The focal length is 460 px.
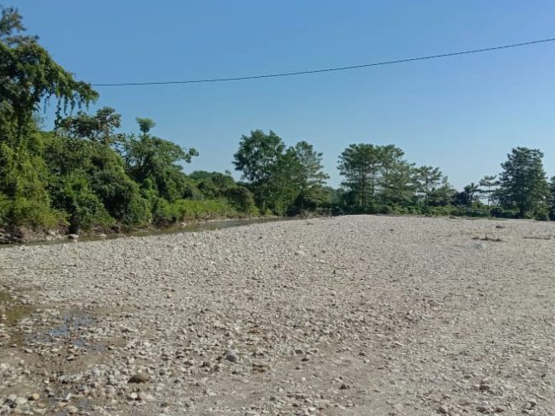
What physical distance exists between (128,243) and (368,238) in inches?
422

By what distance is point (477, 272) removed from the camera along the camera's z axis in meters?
13.1

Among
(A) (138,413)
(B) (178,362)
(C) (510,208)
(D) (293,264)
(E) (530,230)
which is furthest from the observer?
(C) (510,208)

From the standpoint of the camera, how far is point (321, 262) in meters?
14.3

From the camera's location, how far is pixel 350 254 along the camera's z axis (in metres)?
16.1

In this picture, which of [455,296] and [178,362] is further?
[455,296]

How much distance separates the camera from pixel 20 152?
67.0ft

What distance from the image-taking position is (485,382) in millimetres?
5485

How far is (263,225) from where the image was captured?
3102 centimetres

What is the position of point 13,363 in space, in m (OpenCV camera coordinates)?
(-3.38, 1.99, 5.91)

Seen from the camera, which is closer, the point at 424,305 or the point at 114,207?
the point at 424,305

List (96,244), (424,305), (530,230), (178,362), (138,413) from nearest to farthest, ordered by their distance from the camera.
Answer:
(138,413)
(178,362)
(424,305)
(96,244)
(530,230)

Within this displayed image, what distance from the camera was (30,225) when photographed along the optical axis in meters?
21.5

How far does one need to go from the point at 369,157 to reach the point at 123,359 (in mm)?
56954

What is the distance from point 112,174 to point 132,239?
34.4 feet

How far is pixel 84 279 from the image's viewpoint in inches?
435

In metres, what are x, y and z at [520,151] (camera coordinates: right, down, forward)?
(31.50, -7.28, 60.74)

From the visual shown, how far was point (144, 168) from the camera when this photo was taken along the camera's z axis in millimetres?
36819

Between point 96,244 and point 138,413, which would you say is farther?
point 96,244

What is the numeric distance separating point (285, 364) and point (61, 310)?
4.71 m

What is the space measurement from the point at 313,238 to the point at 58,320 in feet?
48.3

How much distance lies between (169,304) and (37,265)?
6000 mm

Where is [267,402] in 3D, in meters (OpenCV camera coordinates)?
(-0.11, 2.07, 4.94)
